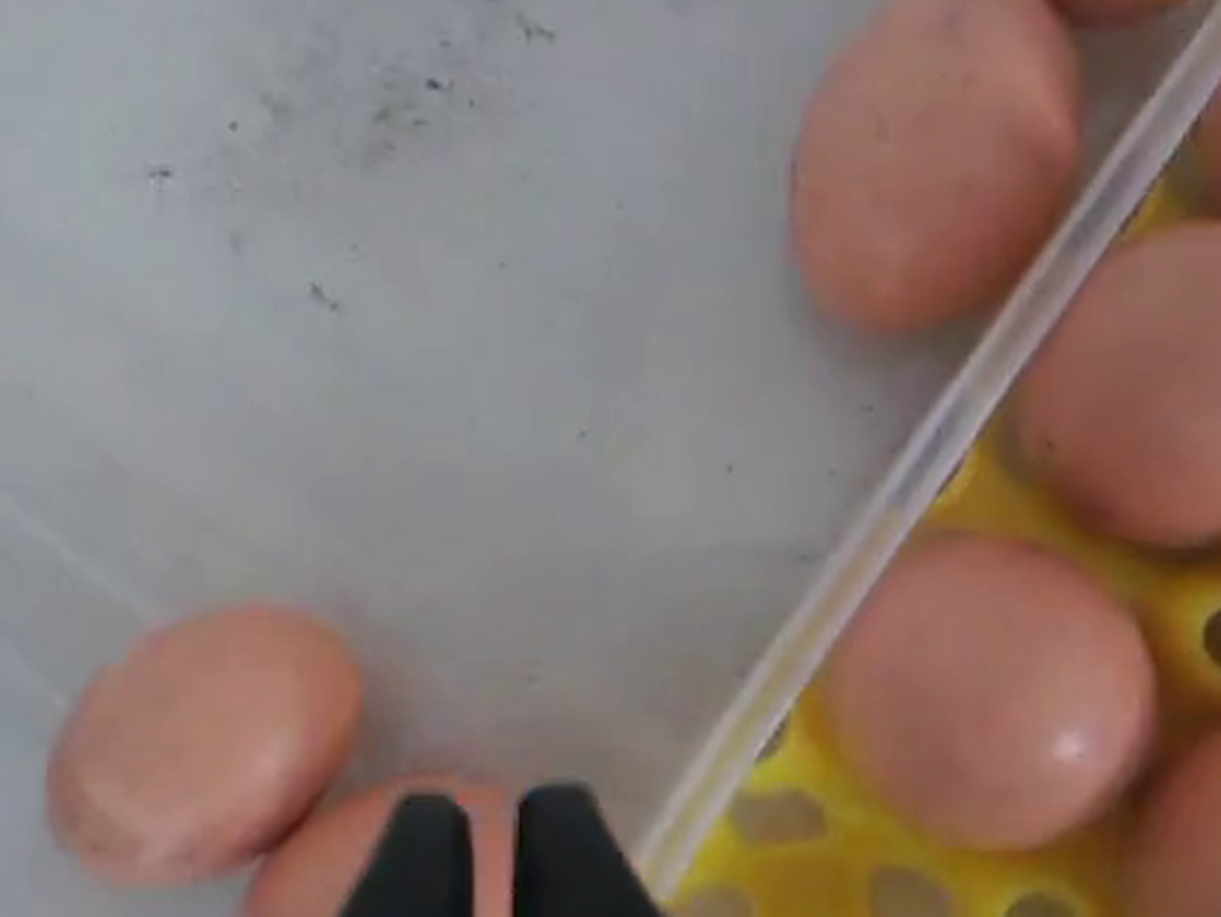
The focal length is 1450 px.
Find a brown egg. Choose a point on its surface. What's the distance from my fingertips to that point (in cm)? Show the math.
Where the fingertips would meet: at (494, 893), depth ≈ 12.0 cm
Brown egg: at (939, 140), depth ≈ 22.1 cm
Forward = object depth - fingertip depth = 22.1 - 12.0 = 10.1 cm
Right of the fingertips ≈ 6.7 cm
Down from the fingertips ≈ -8.7 cm
Distance = √(forward² + right² + down²) = √(10.1² + 6.7² + (-8.7)²) = 14.9 cm
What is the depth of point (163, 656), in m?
0.25
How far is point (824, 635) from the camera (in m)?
0.21
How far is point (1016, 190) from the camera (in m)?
0.22
